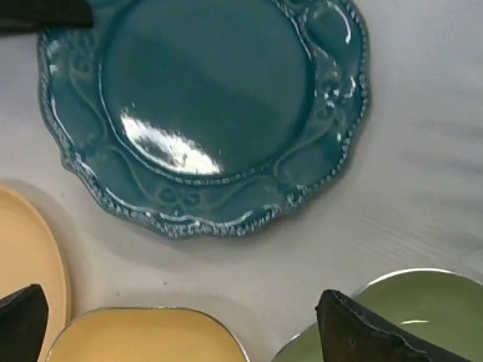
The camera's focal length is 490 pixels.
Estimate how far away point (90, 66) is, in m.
0.323
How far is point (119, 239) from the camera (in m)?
0.356
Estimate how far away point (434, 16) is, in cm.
30.0
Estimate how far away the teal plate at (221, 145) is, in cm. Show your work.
Real span ≈ 20.6 cm
Edges: (40, 88), (367, 88)
Apparent span = 367 - 40 = 327 px
Distance = focal length · real span / apparent span = 490 · 20.6 / 327 = 30.9 cm
